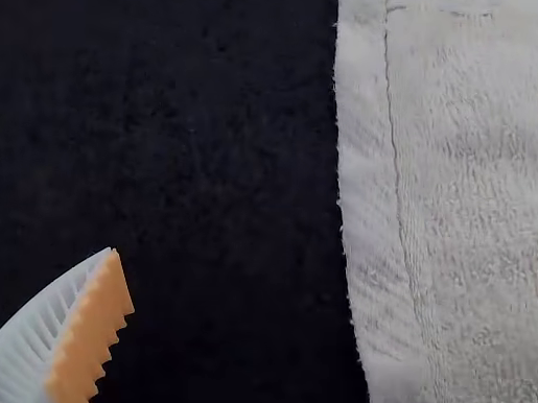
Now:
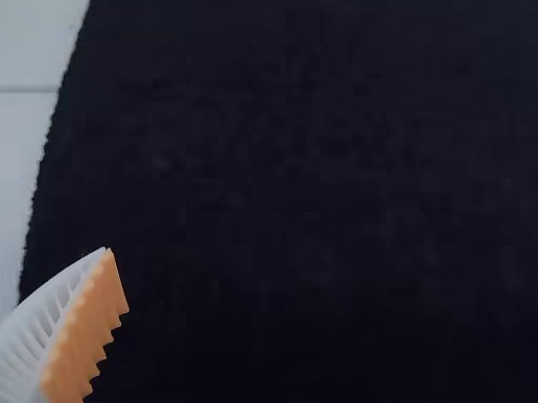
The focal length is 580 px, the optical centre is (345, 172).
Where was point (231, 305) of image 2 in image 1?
out of view
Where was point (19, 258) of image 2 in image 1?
out of view
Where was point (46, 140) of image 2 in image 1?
out of view
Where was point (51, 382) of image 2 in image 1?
on the gripper
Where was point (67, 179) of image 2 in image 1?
out of view
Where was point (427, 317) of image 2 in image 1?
out of view
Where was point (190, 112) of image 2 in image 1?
out of view
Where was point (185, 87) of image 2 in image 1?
out of view
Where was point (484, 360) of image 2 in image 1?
out of view
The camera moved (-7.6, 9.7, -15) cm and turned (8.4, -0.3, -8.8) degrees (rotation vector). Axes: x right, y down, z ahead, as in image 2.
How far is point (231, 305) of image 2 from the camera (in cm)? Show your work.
Same point in image 1: out of view, so can't triangulate
Depth by eye ≈ 19.4 cm
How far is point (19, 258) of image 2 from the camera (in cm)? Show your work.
Same point in image 1: out of view, so can't triangulate
Depth by eye ≈ 19.0 cm
